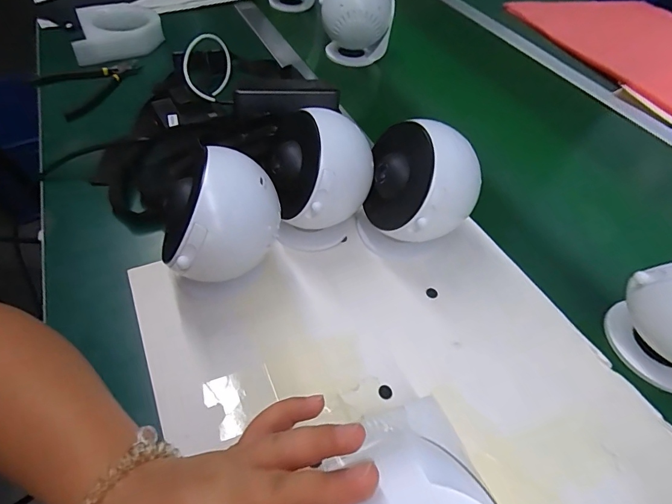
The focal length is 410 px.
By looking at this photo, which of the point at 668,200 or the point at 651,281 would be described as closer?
the point at 651,281

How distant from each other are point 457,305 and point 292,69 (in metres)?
0.375

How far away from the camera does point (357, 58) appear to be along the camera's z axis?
2.260 ft

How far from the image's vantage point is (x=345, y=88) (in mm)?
1422

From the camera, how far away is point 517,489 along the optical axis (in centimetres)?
30.8

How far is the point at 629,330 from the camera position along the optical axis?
1.325ft

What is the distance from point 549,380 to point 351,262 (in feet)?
0.615

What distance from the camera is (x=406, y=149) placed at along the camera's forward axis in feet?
1.182

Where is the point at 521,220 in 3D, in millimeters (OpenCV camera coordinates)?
(599, -106, 1409)

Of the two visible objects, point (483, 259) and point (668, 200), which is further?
point (668, 200)

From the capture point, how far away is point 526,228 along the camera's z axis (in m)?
1.380

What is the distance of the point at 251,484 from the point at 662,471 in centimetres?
30.5

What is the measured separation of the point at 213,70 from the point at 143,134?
0.644 feet

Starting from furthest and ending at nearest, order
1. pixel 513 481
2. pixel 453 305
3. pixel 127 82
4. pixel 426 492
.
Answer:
pixel 127 82 → pixel 453 305 → pixel 513 481 → pixel 426 492

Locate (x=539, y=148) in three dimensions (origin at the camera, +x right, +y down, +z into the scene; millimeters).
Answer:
(711, -370, 1518)

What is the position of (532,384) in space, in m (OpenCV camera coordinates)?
(0.153, 0.104, 0.349)

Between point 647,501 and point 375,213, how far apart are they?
27.6cm

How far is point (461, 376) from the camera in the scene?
348 mm

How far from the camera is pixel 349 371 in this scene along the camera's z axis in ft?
1.104

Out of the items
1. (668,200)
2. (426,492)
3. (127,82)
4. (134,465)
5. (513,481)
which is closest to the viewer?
(426,492)

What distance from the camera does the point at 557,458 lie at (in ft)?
1.054

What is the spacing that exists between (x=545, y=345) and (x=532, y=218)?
3.653 feet

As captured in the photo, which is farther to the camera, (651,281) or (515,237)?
(515,237)
